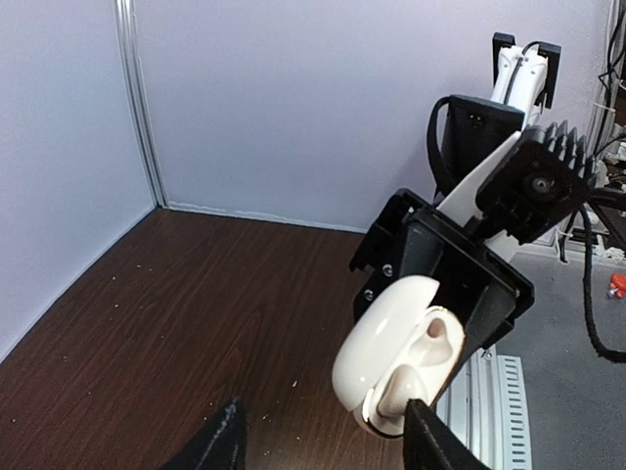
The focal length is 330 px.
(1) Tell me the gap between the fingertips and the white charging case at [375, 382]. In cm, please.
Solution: Roughly 2.0 centimetres
